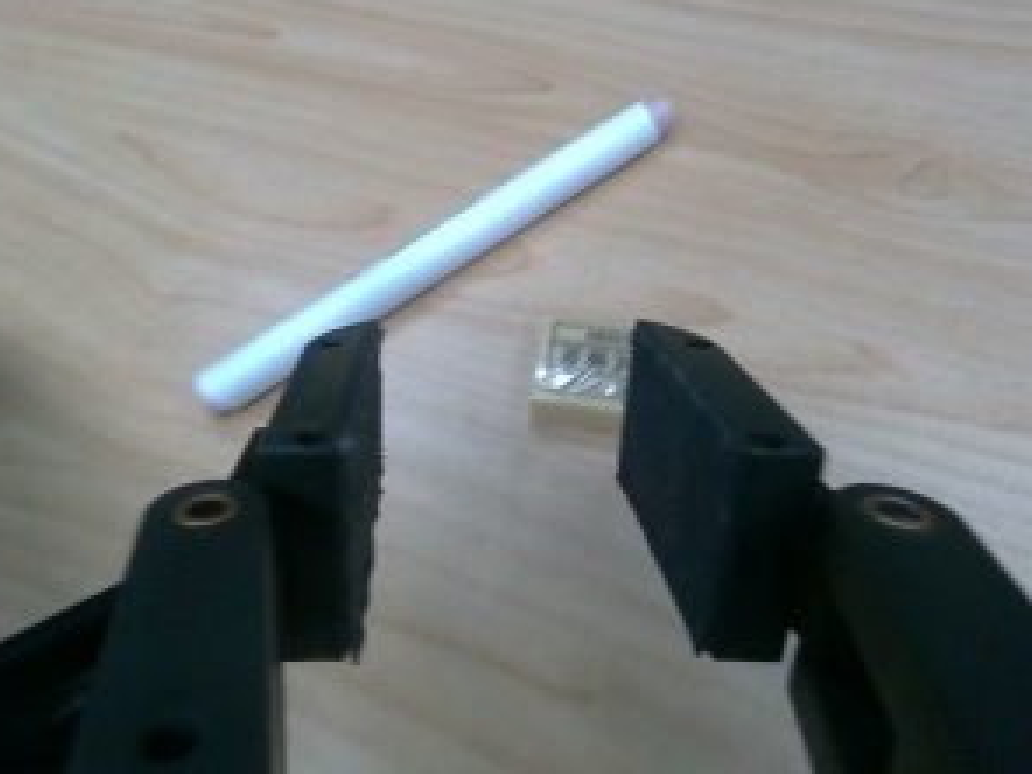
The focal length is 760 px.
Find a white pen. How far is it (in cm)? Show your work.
Location: (596, 152)
Edges: (204, 398), (673, 105)
Apparent span = √((673 - 204)² + (398 - 105)²) = 553 px
Actual span ≈ 14.5 cm
Distance from the camera = focal length · actual span / apparent span = 760 · 14.5 / 553 = 19.9 cm
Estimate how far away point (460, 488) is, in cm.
17.0
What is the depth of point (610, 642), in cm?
15.1
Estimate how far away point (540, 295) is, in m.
0.193
